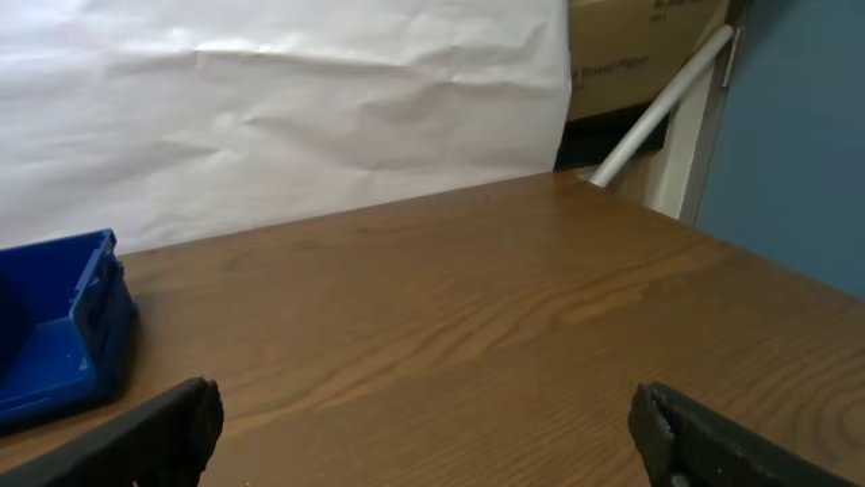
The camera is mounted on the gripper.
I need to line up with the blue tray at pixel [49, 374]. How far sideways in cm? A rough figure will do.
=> 32 to the left
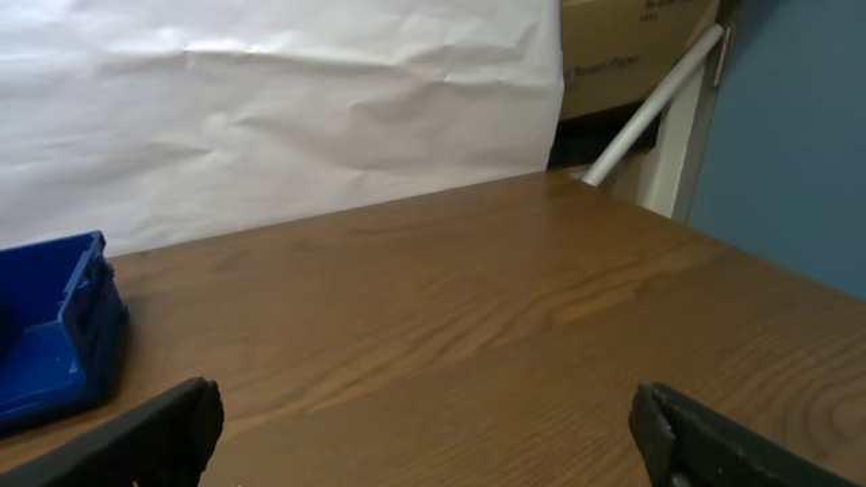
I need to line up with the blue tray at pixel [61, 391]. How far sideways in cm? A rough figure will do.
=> 26 to the left
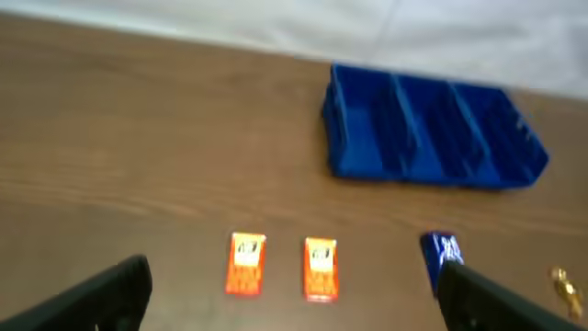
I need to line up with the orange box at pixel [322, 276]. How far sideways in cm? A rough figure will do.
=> 3 to the right
